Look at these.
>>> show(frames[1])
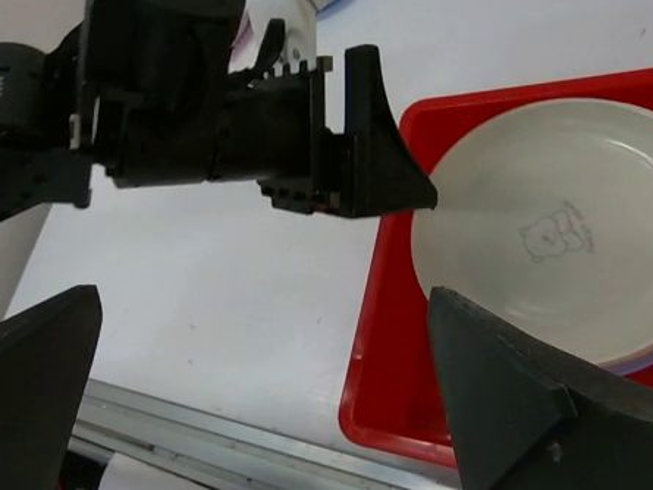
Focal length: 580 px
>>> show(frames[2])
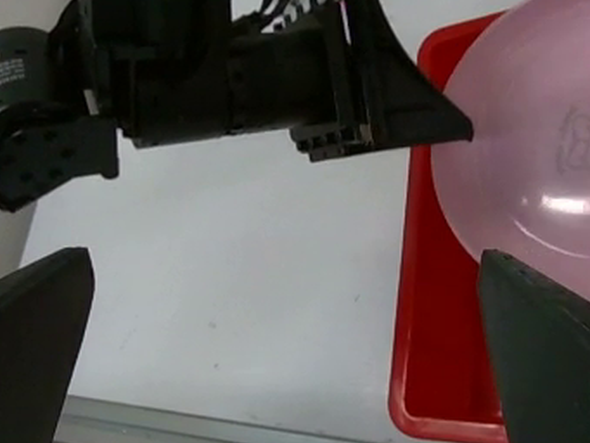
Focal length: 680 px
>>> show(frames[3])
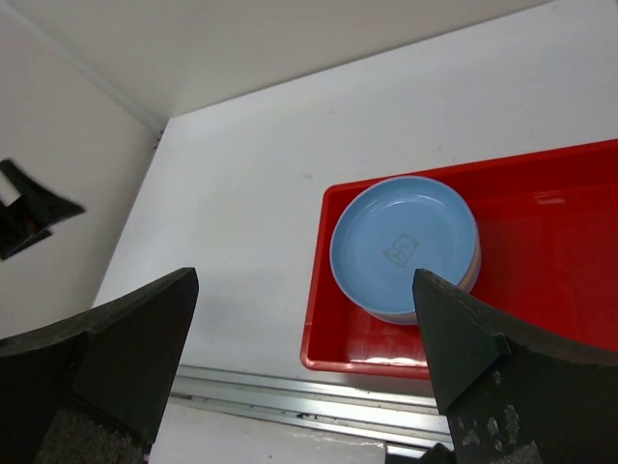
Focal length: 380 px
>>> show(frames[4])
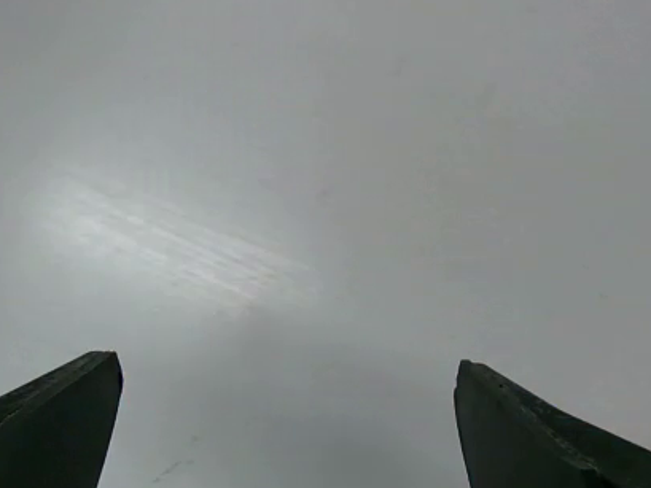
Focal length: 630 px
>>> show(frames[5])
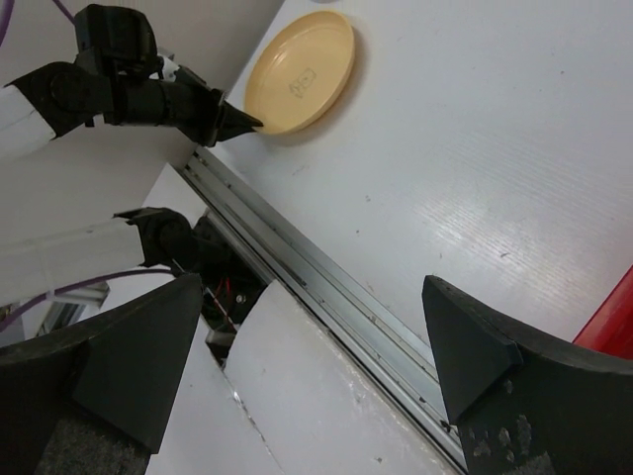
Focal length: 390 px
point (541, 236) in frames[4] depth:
438 millimetres.
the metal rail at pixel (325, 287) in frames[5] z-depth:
455 millimetres.
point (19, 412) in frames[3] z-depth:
62 millimetres.
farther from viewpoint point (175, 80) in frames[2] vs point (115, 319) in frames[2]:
Point (115, 319) in frames[2].
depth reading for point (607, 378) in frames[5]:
52 millimetres.
